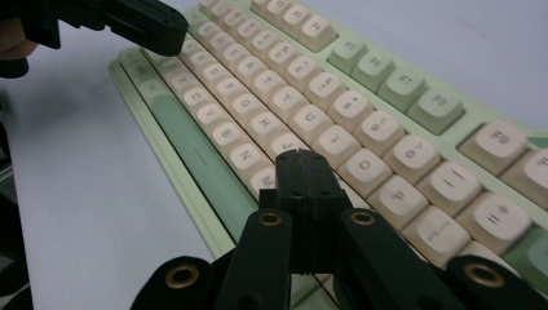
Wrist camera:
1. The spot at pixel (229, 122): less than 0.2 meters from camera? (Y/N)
Y
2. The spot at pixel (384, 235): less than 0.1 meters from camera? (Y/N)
Y
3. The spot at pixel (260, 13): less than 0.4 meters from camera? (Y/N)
Y
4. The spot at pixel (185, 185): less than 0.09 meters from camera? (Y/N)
N
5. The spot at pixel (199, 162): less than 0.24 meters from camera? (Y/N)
Y
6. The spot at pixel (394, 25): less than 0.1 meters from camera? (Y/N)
N
